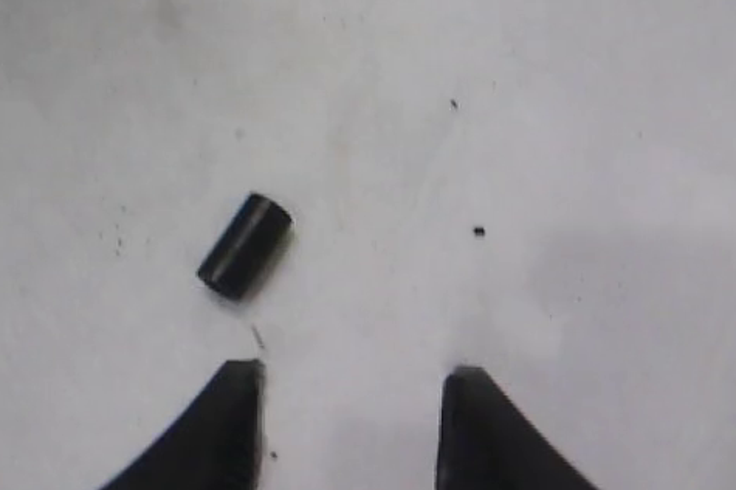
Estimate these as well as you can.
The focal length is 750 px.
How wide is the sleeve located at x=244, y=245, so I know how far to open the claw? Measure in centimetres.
1.9 cm
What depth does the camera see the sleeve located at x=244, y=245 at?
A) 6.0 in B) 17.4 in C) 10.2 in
C)
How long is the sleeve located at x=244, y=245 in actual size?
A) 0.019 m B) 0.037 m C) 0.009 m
B)
